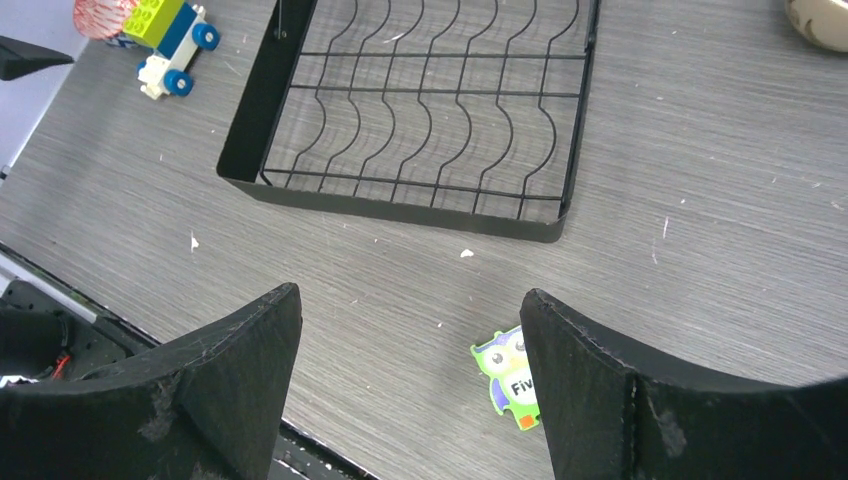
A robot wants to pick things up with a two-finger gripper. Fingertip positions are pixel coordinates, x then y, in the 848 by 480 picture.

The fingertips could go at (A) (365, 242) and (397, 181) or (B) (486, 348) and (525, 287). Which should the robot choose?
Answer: A

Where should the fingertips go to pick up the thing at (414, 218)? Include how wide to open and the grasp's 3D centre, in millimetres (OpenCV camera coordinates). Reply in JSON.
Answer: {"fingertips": [[386, 227], [392, 198]], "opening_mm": 25, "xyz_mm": [-24, -26, 350]}

